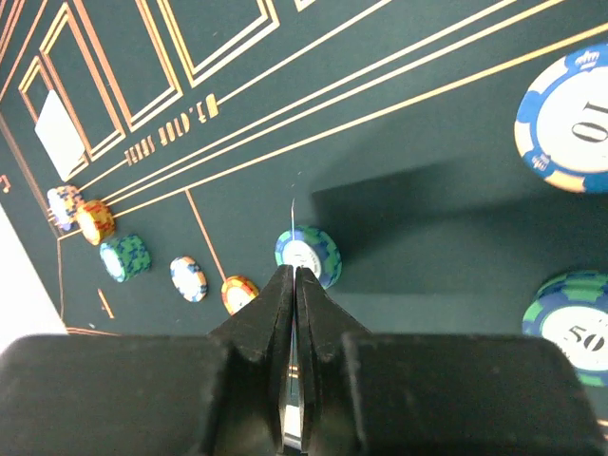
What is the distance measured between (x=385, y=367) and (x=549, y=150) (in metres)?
0.108

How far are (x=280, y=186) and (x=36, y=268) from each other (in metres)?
0.637

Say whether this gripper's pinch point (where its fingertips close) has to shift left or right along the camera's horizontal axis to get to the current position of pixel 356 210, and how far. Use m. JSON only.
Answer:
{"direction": "right", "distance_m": 0.031}

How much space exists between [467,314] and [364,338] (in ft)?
0.522

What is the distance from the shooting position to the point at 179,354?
0.108 feet

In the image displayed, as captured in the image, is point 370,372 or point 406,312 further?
point 406,312

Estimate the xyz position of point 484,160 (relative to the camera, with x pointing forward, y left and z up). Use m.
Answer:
(0.144, -0.071, 0.026)

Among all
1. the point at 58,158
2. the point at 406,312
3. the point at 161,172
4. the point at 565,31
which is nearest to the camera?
the point at 565,31

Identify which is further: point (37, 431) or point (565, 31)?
point (565, 31)

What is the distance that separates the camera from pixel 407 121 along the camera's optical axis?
0.157m

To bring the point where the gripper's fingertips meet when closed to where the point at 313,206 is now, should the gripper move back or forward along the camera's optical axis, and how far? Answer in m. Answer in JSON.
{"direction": "forward", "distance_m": 0.058}

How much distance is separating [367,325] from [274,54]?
15.4 centimetres

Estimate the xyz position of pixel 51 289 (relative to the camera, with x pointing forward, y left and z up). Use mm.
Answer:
(636, 430, -108)

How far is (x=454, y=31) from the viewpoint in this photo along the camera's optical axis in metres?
0.134

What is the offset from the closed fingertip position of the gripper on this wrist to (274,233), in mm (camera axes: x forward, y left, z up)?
(86, 15, 15)

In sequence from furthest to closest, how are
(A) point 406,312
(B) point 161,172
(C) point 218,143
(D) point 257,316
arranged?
(B) point 161,172 > (C) point 218,143 > (A) point 406,312 > (D) point 257,316

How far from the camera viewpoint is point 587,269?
5.38 inches

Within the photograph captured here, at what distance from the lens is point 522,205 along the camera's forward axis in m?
0.142

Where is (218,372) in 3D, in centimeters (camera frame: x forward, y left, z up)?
(4.0, 0.9, -1.6)

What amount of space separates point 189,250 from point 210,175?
8.2 cm

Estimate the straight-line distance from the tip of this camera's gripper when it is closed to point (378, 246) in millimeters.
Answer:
59

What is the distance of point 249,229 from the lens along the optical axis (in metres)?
0.248

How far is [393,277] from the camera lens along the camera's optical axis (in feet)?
0.628

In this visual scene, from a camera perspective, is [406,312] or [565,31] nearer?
[565,31]

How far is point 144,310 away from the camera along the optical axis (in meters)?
0.412

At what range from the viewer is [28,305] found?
0.680m

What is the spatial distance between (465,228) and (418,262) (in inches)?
1.16
